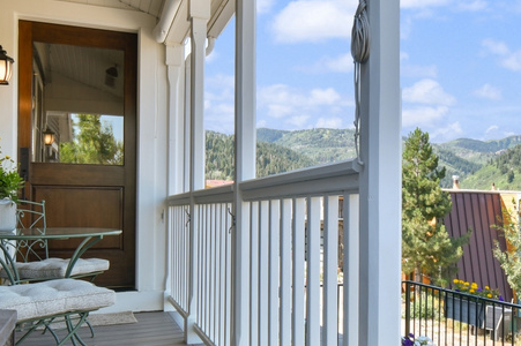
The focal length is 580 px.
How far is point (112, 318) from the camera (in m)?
4.406
